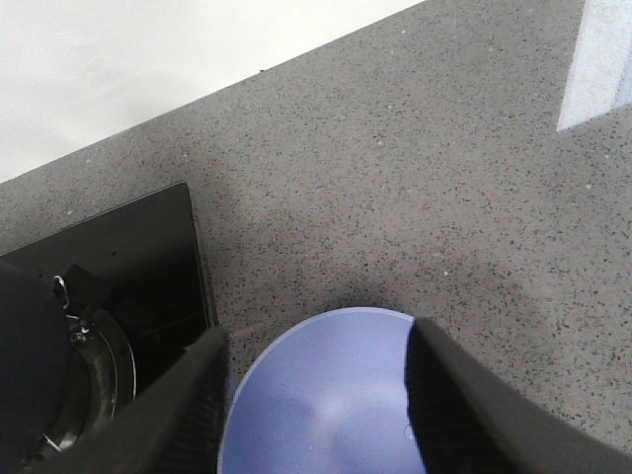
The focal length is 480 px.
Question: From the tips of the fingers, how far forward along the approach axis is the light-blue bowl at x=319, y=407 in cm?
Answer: Approx. 16.0 cm.

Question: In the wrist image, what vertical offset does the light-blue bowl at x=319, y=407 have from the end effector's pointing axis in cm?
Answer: 15.4 cm down.

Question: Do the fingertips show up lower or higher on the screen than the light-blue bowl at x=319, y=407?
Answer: Higher.

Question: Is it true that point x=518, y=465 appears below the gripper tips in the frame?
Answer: Yes.

